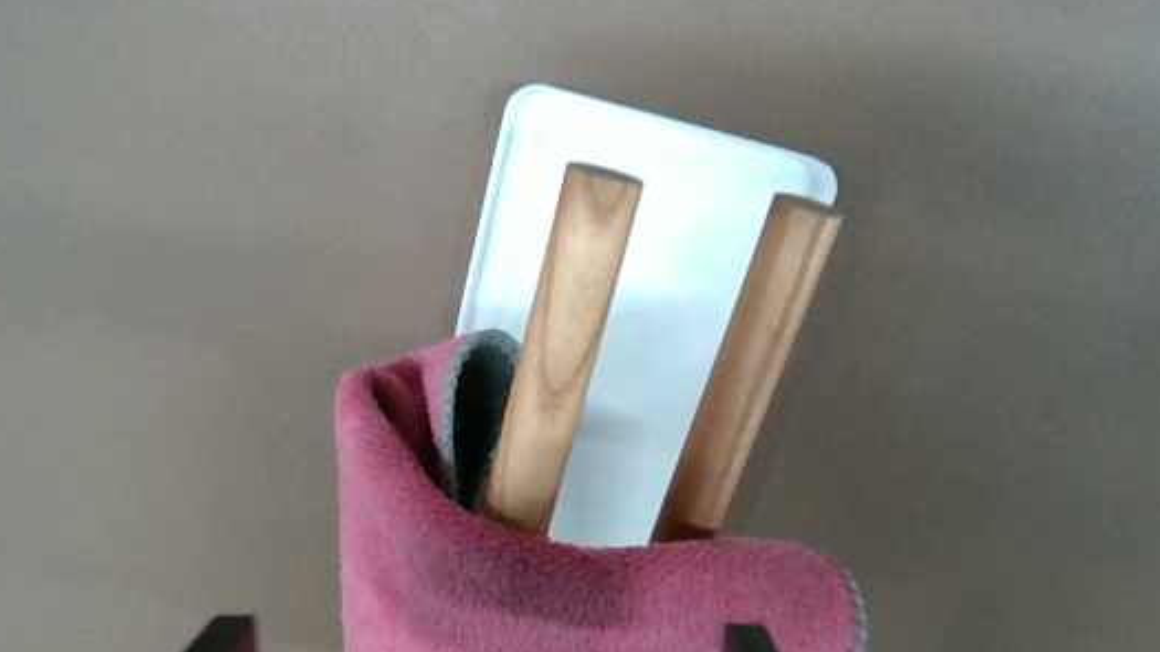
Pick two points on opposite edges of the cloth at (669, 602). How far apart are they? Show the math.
Physical span ≈ 11.7 cm
Opposite edges: (343, 606), (858, 600)
Span in the image = √((858 - 343)² + (606 - 600)²) = 515 px
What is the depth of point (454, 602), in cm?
16.6
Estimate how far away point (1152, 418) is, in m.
0.28
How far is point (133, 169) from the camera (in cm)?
29.4
